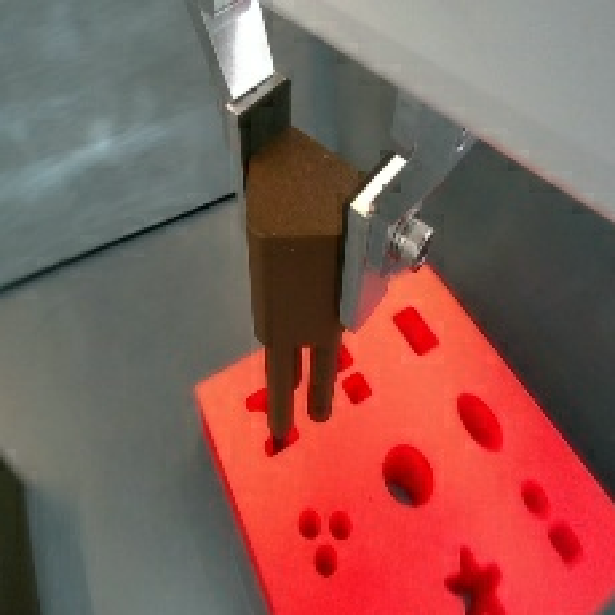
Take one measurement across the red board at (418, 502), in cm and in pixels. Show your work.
Actual span ~ 22.9 cm
Endpoints: (264, 584), (555, 431)
Span in pixels = sqrt((555 - 264)**2 + (584 - 431)**2) = 329 px
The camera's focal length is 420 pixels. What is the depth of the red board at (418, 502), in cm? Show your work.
Depth = focal length * actual span / span in pixels = 420 * 22.9 / 329 = 29.2 cm
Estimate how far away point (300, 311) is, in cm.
14.3
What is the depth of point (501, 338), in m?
0.392
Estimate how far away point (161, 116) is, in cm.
46.3
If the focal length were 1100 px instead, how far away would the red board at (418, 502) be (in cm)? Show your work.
Depth = focal length * actual span / span in pixels = 1100 * 22.9 / 329 = 76.6 cm
